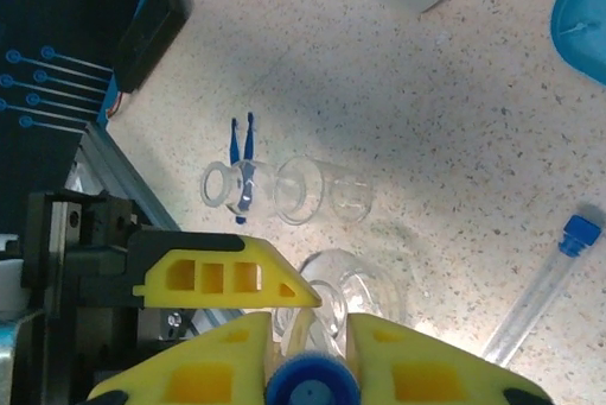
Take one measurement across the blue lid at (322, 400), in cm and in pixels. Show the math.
Actual span ≈ 1.2 cm
Endpoints: (266, 400), (358, 400)
Span in the image = 358 - 266 = 92 px
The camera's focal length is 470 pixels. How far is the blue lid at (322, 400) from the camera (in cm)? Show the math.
Distance = focal length × actual span / span in the image = 470 × 1.2 / 92 = 6.1 cm
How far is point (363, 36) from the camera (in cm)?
37.2
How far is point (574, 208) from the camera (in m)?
0.253
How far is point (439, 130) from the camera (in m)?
0.315
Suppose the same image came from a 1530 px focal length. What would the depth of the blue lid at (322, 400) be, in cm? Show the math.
Distance = focal length × actual span / span in the image = 1530 × 1.2 / 92 = 20.0 cm
